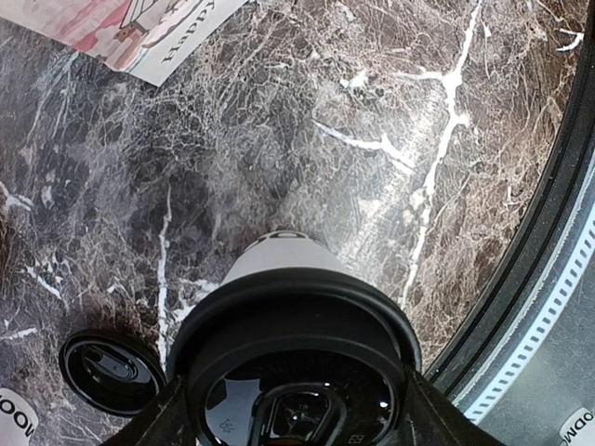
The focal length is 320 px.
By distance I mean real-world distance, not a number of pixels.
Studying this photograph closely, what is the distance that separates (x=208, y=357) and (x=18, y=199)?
0.22 m

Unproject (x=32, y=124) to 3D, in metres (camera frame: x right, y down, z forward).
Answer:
(-0.183, -0.071, 0.168)

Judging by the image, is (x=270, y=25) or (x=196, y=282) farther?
(x=196, y=282)

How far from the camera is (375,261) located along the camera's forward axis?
0.21 m

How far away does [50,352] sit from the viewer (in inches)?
8.36

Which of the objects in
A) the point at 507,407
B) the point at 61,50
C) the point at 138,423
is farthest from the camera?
the point at 507,407

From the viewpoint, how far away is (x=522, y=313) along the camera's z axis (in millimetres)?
230

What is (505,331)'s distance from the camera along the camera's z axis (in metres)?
0.23

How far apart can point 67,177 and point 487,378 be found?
396 mm

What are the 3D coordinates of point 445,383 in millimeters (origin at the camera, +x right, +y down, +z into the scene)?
(143, 145, 243)

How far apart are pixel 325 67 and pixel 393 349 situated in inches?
6.31

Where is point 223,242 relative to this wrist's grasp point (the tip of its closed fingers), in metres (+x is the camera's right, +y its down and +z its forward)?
(-0.044, -0.042, 0.105)

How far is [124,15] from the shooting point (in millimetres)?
85

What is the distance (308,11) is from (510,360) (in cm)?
34.6

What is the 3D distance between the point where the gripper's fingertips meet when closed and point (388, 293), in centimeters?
14.0

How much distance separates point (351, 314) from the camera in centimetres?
8.4

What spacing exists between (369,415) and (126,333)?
197mm

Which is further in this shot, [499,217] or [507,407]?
[507,407]

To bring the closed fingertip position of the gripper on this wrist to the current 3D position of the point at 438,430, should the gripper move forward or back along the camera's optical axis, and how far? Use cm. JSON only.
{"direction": "back", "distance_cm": 3.4}

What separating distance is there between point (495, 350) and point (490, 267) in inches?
3.64

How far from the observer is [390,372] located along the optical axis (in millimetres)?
76

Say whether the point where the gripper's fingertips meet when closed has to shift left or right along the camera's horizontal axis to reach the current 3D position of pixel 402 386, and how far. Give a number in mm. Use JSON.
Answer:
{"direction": "right", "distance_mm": 29}

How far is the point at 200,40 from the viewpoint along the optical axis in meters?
0.16

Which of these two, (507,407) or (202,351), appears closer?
(202,351)

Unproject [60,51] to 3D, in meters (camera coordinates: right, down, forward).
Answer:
(-0.157, -0.119, 0.158)

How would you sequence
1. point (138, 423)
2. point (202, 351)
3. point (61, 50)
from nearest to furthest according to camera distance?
point (138, 423) → point (202, 351) → point (61, 50)

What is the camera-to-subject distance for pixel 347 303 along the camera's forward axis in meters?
0.09
